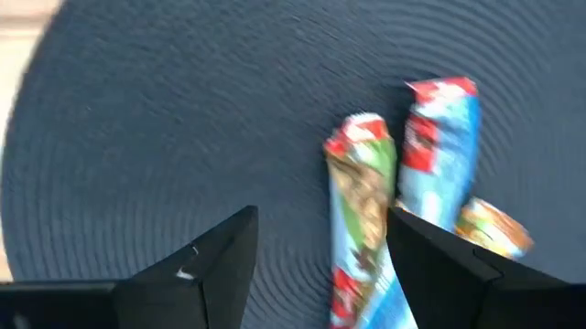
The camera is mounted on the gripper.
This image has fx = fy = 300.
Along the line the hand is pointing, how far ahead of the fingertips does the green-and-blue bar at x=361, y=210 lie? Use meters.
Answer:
0.034 m
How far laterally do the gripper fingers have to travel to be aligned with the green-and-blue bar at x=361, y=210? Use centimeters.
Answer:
2.2 cm right
